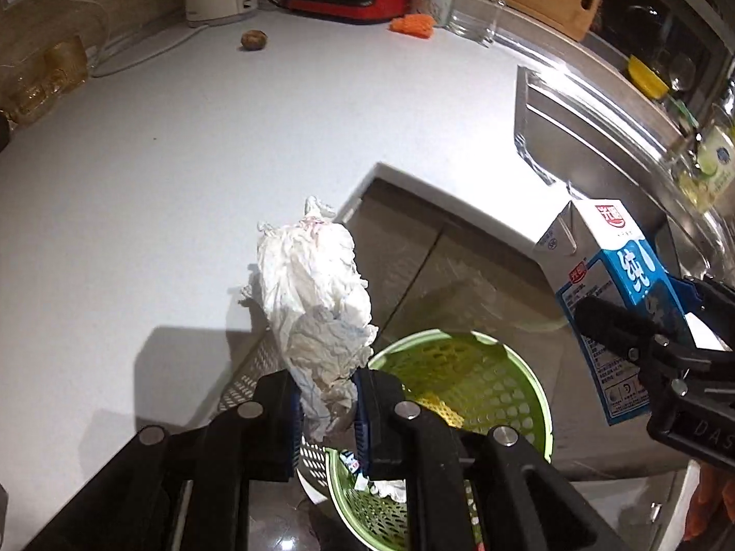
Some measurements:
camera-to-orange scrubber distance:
397 mm
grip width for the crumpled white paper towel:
34 mm
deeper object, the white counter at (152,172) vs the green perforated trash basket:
the green perforated trash basket
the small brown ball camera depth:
330 mm
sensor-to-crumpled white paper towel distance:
105 mm
